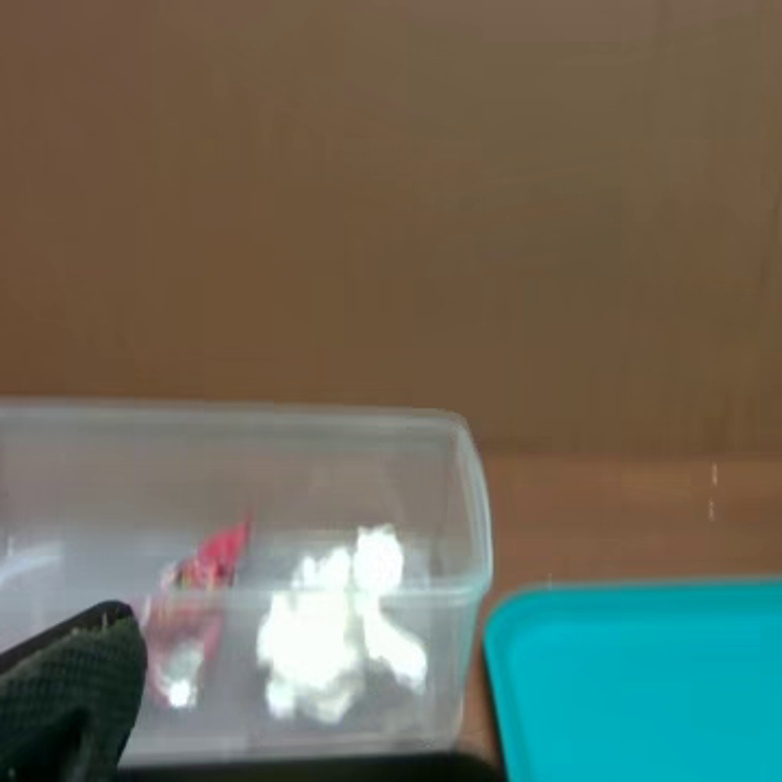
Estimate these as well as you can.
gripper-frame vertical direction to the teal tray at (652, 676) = down
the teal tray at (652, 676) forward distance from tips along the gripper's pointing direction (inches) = 8.9
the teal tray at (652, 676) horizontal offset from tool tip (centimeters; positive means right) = 9.8
